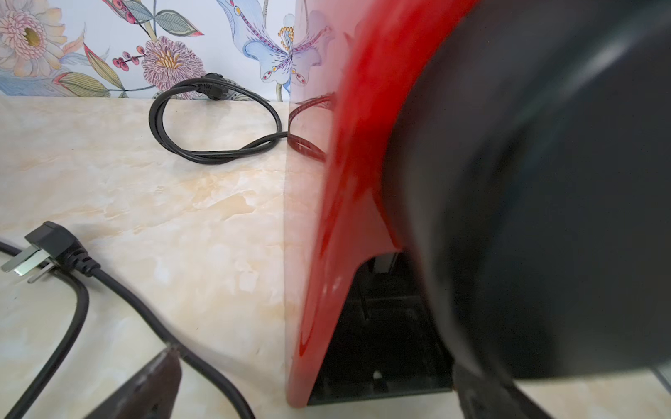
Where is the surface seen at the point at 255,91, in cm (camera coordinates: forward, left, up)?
(43.4, 12.9, 17.4)

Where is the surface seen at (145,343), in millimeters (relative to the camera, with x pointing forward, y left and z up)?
(168, 120, -79)

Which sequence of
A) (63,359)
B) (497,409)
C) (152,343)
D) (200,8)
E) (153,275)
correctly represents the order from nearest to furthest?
1. (497,409)
2. (63,359)
3. (152,343)
4. (153,275)
5. (200,8)

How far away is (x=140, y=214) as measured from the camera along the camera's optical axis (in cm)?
23.9

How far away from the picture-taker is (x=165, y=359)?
3.22 inches

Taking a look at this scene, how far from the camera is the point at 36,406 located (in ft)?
0.461

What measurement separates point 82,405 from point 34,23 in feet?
1.514

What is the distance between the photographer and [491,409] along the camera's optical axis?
0.079 metres

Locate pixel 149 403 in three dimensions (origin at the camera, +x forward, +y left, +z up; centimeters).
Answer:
(7.2, 5.0, -4.9)

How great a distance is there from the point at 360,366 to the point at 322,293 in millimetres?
103

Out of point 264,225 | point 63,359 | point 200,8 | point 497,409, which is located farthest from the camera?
point 200,8

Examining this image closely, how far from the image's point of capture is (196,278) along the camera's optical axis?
0.666 feet

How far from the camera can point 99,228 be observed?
0.224 m

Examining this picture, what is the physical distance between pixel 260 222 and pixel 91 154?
0.711ft

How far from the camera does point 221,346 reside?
0.173 meters

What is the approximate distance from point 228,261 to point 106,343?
87 millimetres

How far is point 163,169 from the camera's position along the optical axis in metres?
0.285

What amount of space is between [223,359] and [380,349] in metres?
0.097

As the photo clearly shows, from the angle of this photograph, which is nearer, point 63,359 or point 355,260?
point 355,260

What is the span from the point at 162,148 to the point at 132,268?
0.159 metres

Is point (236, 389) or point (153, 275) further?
point (153, 275)

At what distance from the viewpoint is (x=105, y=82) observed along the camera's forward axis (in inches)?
15.56

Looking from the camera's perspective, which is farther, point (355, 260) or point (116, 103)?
point (116, 103)
